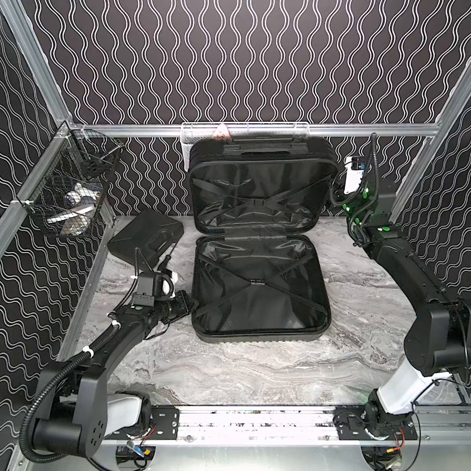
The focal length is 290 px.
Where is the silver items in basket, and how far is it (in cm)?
(75, 220), 84.1 cm
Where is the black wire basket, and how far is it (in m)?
(65, 196), 0.854 m
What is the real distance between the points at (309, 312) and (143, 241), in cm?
62.8
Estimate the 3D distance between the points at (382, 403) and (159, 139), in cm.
99.5
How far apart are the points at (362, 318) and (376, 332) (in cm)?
5.6
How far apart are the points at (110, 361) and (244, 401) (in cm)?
44.1
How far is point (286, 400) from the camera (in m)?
0.799
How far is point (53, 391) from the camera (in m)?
0.423
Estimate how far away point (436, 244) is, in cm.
97.1
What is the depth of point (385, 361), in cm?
86.4
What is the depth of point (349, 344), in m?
0.892
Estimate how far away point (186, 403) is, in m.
0.792
